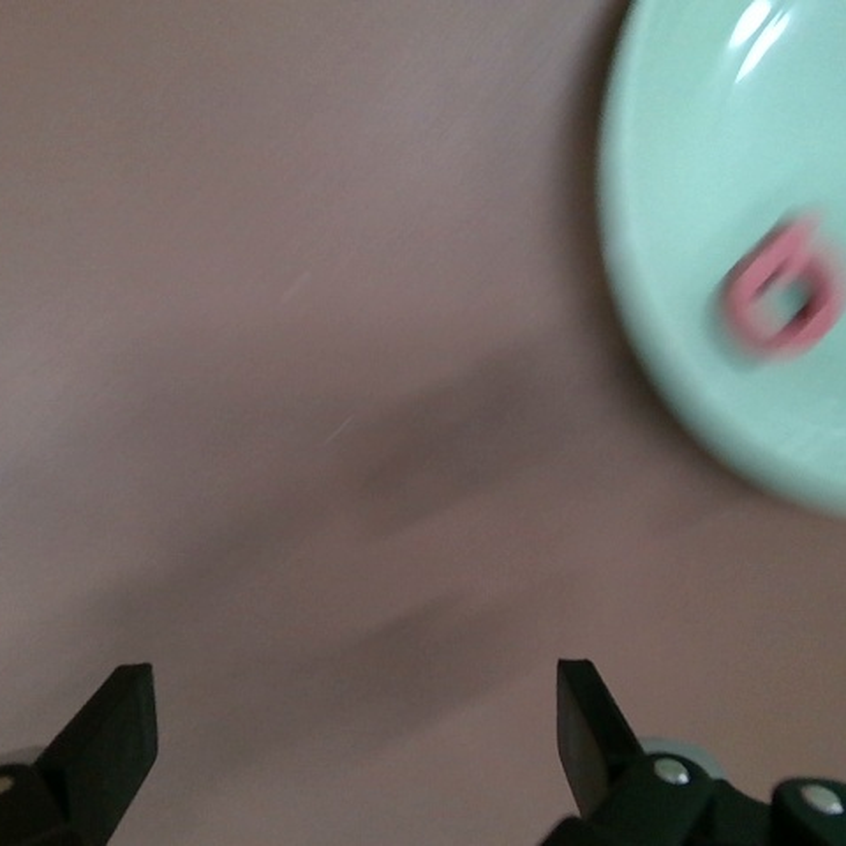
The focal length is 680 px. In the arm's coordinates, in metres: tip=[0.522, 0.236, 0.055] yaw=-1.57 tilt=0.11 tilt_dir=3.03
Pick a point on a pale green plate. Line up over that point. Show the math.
Pale green plate: pixel (755, 110)
Where the gripper would land: (367, 566)
Gap right in the image ≈ 0.110 m
Gap up in the image ≈ 0.138 m
Image right, in the arm's axes = (cos(yaw), sin(yaw)) = (cos(-1.57), sin(-1.57)) = (0.001, -1.000)
Image up, in the arm's axes = (-sin(yaw), cos(yaw)) = (1.000, 0.001)
Move = gap right × image right + gap up × image up = 0.110 × (0.001, -1.000) + 0.138 × (1.000, 0.001) = (0.138, -0.110) m
New position = tip + move = (0.522, 0.236) + (0.138, -0.110) = (0.660, 0.126) m
Distance to move = √(0.138² + (-0.110)²) = 0.176 m
Lined up before the move (within 0.02 m)? 0.176 ≥ 0.02, so no
